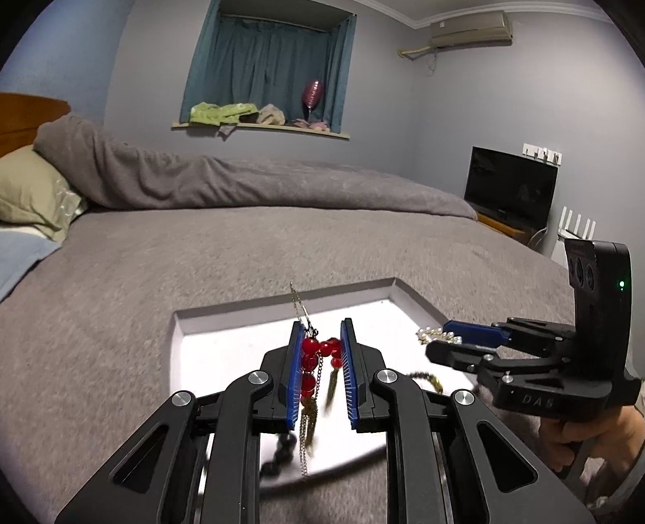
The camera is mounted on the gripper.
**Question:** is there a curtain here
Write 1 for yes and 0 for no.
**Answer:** 1

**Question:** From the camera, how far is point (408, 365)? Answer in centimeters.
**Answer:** 25.2

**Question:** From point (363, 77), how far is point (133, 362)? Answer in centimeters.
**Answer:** 276.6

